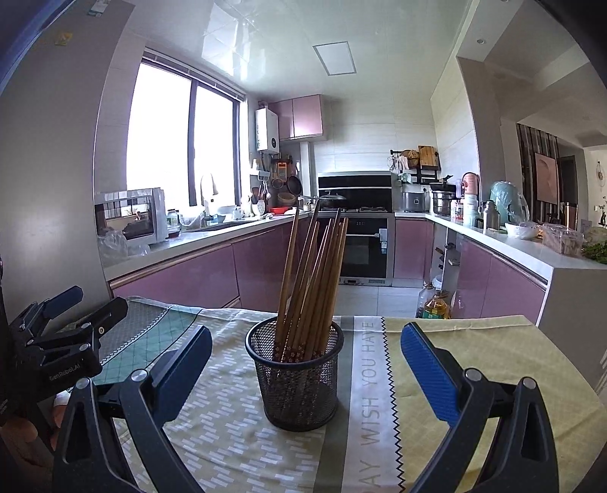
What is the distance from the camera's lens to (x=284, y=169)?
108.80 inches

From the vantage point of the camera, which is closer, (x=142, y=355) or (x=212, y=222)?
(x=142, y=355)

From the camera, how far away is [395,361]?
11.14 inches

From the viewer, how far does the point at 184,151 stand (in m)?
1.570

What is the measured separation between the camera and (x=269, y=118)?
91.19 inches

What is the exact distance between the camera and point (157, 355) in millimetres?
300

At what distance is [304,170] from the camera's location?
9.238ft

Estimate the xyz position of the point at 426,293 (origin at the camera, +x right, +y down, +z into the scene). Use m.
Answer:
(0.907, 0.229, 1.557)

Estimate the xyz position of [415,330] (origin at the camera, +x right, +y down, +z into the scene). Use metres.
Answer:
(0.053, 0.033, 0.099)

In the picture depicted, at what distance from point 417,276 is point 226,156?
236.8cm

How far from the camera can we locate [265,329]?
0.231 meters

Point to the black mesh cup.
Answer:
[297, 376]

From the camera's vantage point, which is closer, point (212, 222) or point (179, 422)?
point (179, 422)

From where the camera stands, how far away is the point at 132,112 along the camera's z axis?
0.967 m

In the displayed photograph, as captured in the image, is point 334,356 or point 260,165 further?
point 260,165

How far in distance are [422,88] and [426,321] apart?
282.4 centimetres

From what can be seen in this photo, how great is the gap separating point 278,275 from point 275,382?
1.660 metres

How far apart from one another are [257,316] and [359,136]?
281.5 centimetres

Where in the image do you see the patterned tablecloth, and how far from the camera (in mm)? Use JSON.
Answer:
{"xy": [474, 341], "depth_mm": 281}
